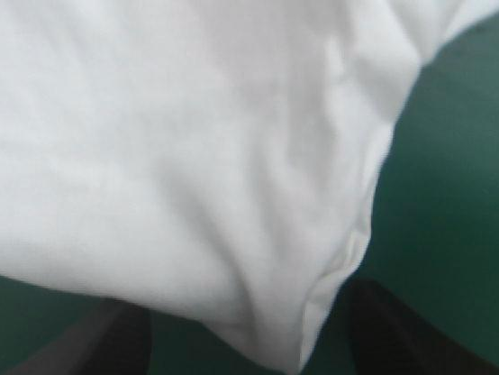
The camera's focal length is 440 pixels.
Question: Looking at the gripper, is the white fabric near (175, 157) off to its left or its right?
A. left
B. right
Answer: A

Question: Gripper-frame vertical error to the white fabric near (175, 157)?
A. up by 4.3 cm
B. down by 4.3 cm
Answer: A

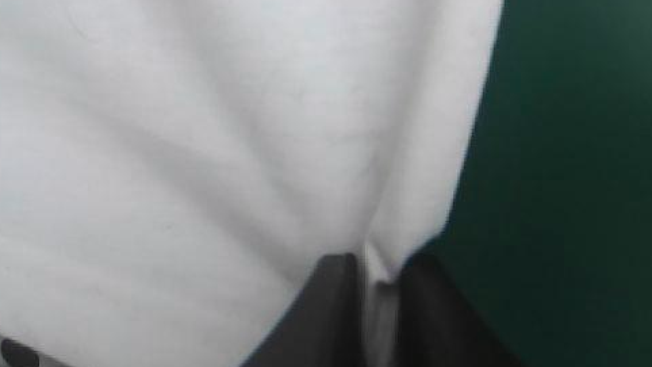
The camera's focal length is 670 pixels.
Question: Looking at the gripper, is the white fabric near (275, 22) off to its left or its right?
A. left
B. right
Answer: A

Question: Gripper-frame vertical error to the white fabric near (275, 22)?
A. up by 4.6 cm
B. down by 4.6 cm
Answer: A

